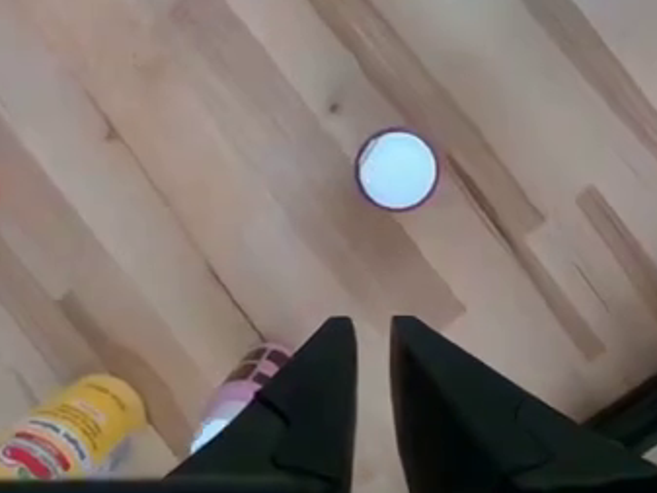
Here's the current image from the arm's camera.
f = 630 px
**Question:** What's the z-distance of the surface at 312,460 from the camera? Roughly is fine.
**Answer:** Estimated at 6 cm.

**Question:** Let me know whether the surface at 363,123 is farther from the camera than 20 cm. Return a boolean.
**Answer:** true

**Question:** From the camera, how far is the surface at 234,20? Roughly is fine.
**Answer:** Looks like 32 cm.

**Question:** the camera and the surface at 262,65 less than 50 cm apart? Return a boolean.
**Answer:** true

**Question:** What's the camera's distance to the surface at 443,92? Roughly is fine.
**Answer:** The camera is 32 cm from the surface at 443,92.

